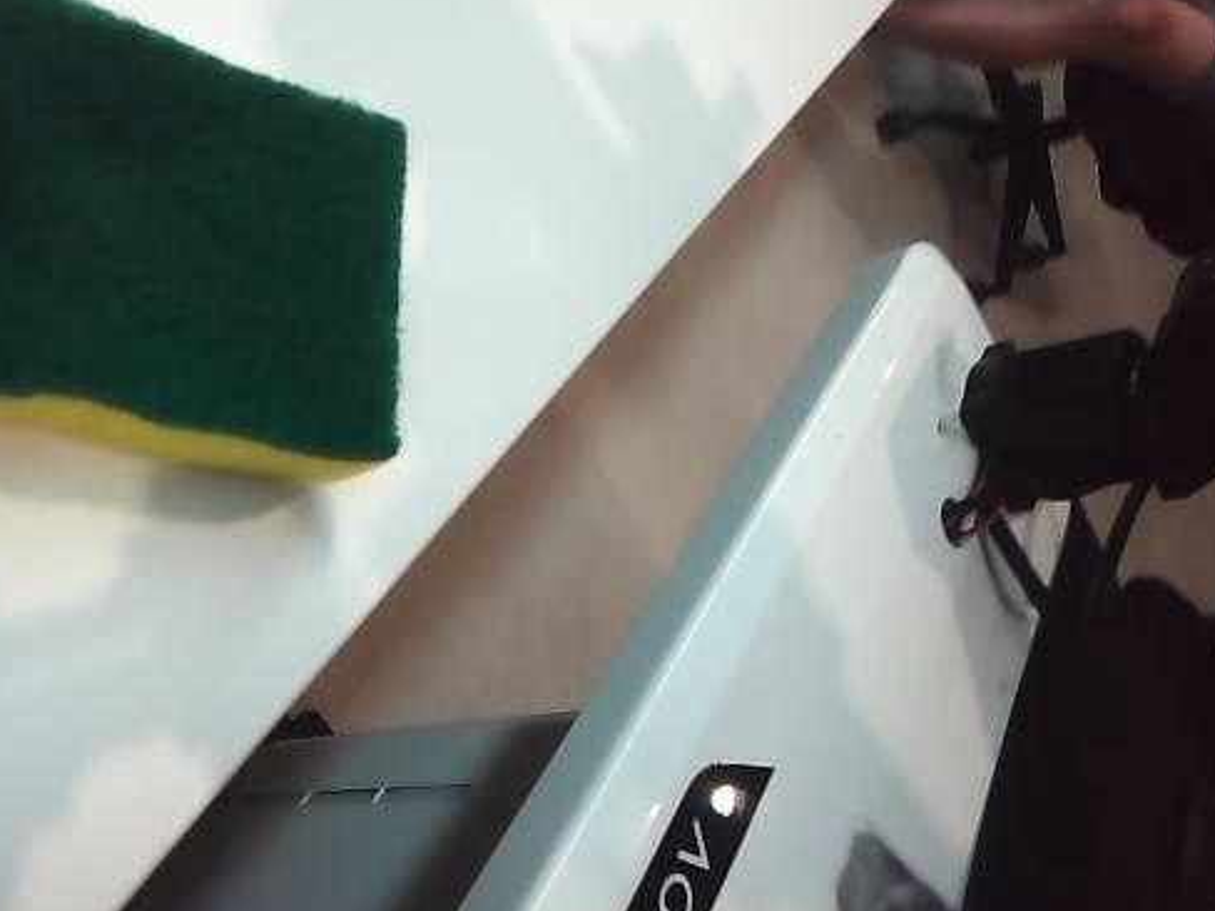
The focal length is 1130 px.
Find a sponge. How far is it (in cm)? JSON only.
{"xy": [28, 207], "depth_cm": 16.9}
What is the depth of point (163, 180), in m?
0.185
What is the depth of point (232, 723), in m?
0.210
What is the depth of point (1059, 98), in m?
2.350
